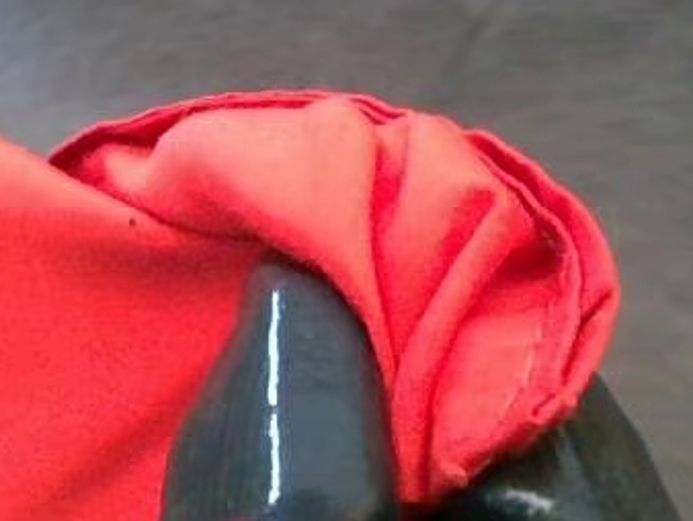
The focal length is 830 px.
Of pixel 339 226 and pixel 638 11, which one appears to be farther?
pixel 638 11

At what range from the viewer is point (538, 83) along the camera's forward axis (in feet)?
1.512

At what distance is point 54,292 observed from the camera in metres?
0.105

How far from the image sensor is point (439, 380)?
6.5 centimetres

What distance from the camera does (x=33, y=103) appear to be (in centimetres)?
46.5

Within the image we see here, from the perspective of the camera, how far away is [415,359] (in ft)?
0.211

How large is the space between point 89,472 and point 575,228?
0.067 m

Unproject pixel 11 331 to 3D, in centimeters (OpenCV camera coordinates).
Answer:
(-4.5, 1.0, 10.8)

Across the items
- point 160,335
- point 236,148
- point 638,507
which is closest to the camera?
point 638,507

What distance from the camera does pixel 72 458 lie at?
103 mm

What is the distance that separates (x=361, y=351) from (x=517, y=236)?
0.052ft

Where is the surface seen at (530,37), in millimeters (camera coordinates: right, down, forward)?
(103, -126, 488)

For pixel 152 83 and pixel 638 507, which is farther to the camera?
pixel 152 83

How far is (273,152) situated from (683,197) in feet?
1.154

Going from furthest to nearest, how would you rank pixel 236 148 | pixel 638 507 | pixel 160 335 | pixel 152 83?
1. pixel 152 83
2. pixel 160 335
3. pixel 236 148
4. pixel 638 507

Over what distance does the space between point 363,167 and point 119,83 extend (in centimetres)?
43.0

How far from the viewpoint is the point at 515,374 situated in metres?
0.063

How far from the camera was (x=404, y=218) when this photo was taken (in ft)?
0.232

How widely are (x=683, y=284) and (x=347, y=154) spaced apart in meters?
0.320

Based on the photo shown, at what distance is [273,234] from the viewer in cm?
7.5

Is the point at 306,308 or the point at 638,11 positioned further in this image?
the point at 638,11

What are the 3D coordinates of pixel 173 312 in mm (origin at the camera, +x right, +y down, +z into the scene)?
(-21, 6, 101)

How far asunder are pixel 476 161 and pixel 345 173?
1.1cm
